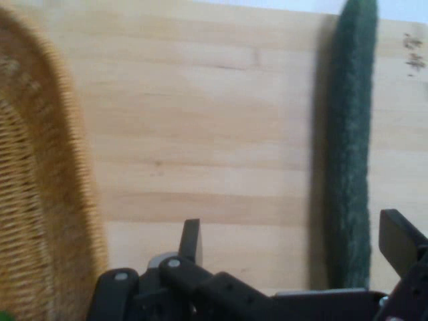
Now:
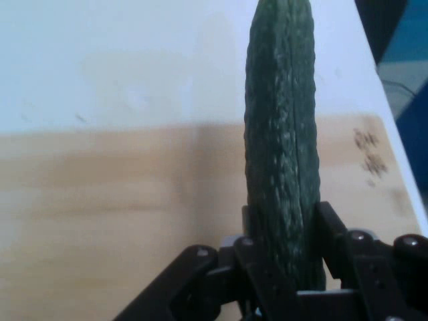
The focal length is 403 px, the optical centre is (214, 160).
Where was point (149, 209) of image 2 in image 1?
[232, 69]
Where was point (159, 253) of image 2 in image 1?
[238, 102]
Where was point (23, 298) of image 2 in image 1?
[136, 117]
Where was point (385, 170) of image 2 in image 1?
[423, 66]
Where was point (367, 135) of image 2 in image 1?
[414, 38]
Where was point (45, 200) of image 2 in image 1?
[151, 48]
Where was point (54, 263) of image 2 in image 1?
[159, 96]
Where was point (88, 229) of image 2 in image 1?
[185, 76]
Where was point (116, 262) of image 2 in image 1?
[205, 103]
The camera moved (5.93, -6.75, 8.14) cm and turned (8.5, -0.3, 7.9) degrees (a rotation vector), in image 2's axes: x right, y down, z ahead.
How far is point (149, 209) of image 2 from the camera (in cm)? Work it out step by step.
In image 1: (232, 69)
Lens distortion: small
Without the rotation = (232, 69) rotated by (-8.5, 0.3, -7.9) degrees = (225, 128)
Parallax in y = 128 - 209 = -81 px
Pixels from centre = 128 - 160 = -32 px
Depth = (focal length · move down - pixels from centre · move ahead) / parallax = (403 · (-6.75) - (-32) · 8.14) / (-81) = (-2720.25 - (-260.48)) / (-81) = -2459.77 / (-81) = 30.4 cm
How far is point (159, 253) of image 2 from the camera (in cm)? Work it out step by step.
In image 1: (238, 102)
Lens distortion: small
Without the rotation = (238, 102) rotated by (-8.5, 0.3, -7.9) degrees = (236, 159)
Parallax in y = 159 - 253 = -94 px
Pixels from centre = 159 - 160 = -1 px
Depth = (focal length · move down - pixels from centre · move ahead) / parallax = (403 · (-6.75) - (-1) · 8.14) / (-94) = (-2720.25 - (-8.14)) / (-94) = -2712.11 / (-94) = 28.9 cm
